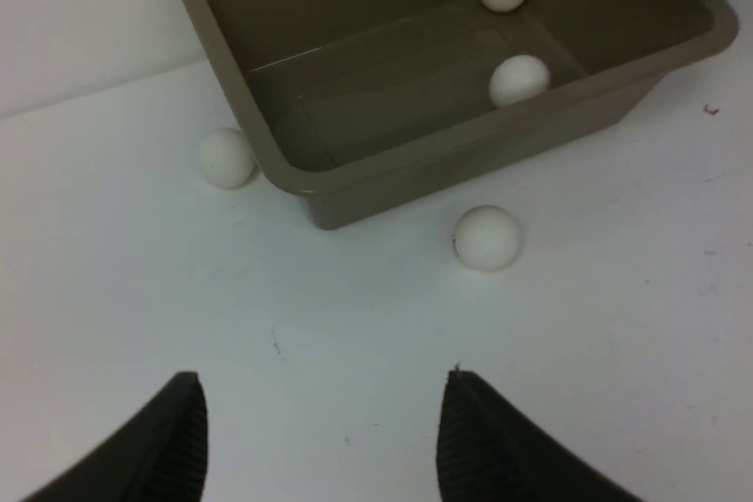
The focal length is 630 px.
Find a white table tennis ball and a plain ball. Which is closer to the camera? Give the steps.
White table tennis ball: pixel (488, 241), depth ≈ 38.8 cm
Plain ball: pixel (521, 77), depth ≈ 43.3 cm
Depths: 38.8 < 43.3
Closer to the camera: white table tennis ball
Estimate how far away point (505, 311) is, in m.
0.391
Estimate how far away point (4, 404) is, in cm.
37.0
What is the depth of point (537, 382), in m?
0.366
